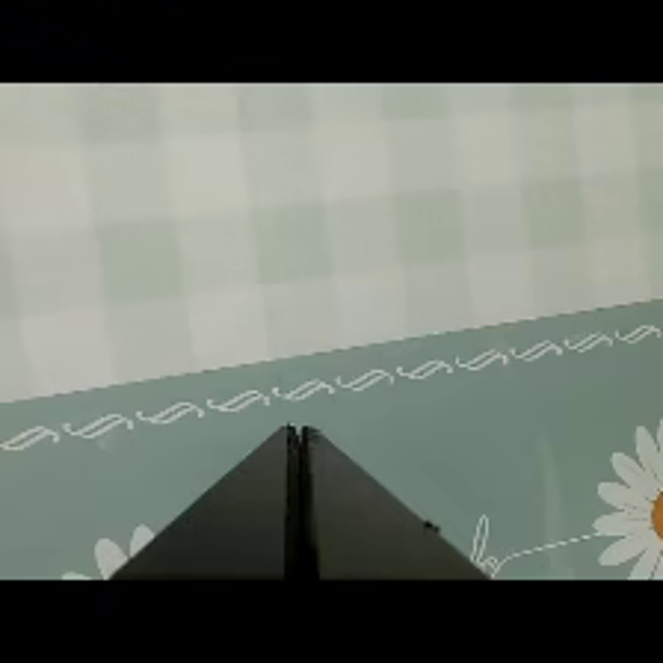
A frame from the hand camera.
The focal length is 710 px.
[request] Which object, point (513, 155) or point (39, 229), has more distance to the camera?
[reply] Point (513, 155) is further.
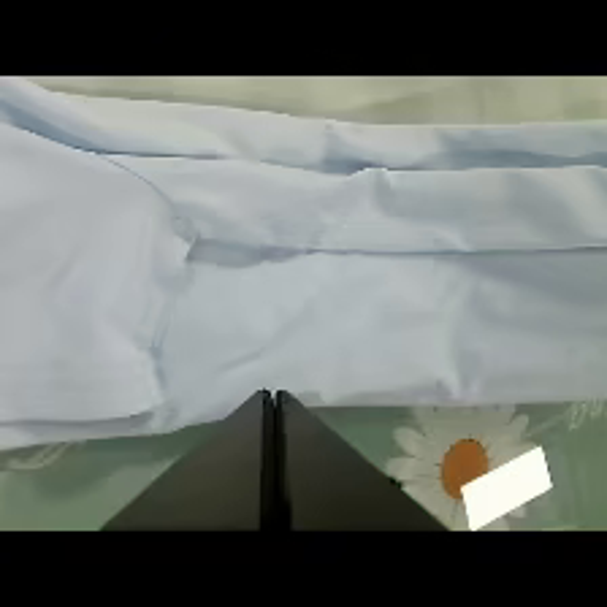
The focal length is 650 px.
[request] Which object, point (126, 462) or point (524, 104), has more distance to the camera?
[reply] Point (524, 104) is further.
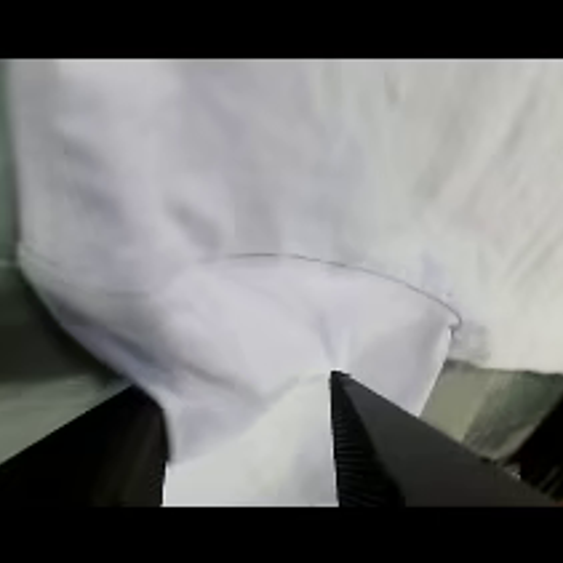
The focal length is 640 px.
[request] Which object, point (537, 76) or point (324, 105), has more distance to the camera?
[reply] Point (537, 76) is further.
